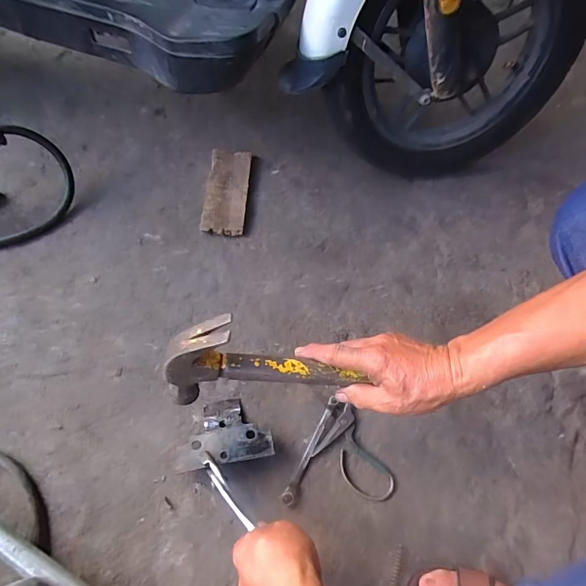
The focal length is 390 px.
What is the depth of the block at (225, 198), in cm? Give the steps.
Opposite edges: (230, 152), (220, 235)
Actual size across the line of sight ≈ 14.1 cm
Size in the image = √((230 - 220)² + (235 - 152)²) = 84 px
Depth = focal length × actual size / size in the image = 390 × 14.1 / 84 = 65.5 cm
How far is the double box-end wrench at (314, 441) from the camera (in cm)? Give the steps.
Opposite edges: (332, 396), (286, 505)
Actual size across the line of sight ≈ 14.9 cm
Size in the image = √((332 - 286)² + (505 - 396)²) = 118 px
Depth = focal length × actual size / size in the image = 390 × 14.9 / 118 = 49.2 cm
